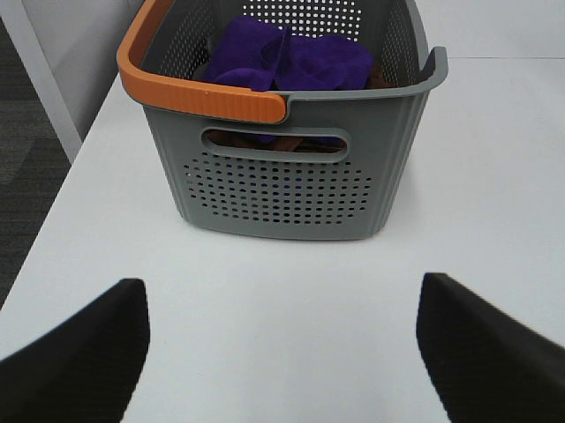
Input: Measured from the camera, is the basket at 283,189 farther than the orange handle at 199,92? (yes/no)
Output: yes
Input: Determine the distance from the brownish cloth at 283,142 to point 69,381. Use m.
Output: 0.315
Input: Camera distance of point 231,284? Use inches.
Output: 16.8
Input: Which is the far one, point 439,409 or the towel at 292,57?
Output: towel at 292,57
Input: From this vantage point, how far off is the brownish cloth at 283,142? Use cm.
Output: 38.1
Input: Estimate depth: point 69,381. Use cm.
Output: 7.8
